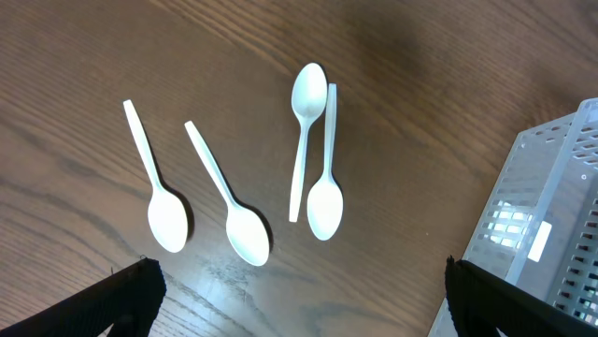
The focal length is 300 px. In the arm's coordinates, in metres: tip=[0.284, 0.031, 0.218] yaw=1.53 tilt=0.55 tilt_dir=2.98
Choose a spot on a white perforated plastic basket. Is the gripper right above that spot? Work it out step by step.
White perforated plastic basket: at (511, 248)
Where the gripper would land: (283, 220)
Offset right in the picture ≈ 0.201 m
Offset up in the picture ≈ -0.019 m
Picture right, in the arm's axes = (cos(yaw), sin(yaw)) = (cos(1.53), sin(1.53)) = (0.041, 0.999)
Picture up, in the arm's axes = (-sin(yaw), cos(yaw)) = (-0.999, 0.041)
Move = offset right * picture right + offset up * picture up = 0.201 * (0.041, 0.999) + (-0.019) * (-0.999, 0.041) = (0.027, 0.200) m
Goal = tip + move = (0.284, 0.031) + (0.027, 0.200) = (0.311, 0.231) m
Distance to move = sqrt(0.027^2 + 0.200^2) = 0.202 m
Lined up (within 0.02 m)? 0.202 >= 0.02, so no
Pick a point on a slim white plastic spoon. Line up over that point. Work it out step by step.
Slim white plastic spoon: at (324, 197)
Where the gripper would land: (283, 220)
Offset right in the picture ≈ 0.042 m
Offset up in the picture ≈ 0.024 m
Picture right, in the arm's axes = (cos(yaw), sin(yaw)) = (cos(1.53), sin(1.53)) = (0.041, 0.999)
Picture up, in the arm's axes = (-sin(yaw), cos(yaw)) = (-0.999, 0.041)
Move = offset right * picture right + offset up * picture up = 0.042 * (0.041, 0.999) + 0.024 * (-0.999, 0.041) = (-0.022, 0.043) m
Goal = tip + move = (0.284, 0.031) + (-0.022, 0.043) = (0.262, 0.074) m
Distance to move = sqrt((-0.022)^2 + 0.043^2) = 0.048 m
Lined up already (within 0.02 m)? 0.048 >= 0.02, so no
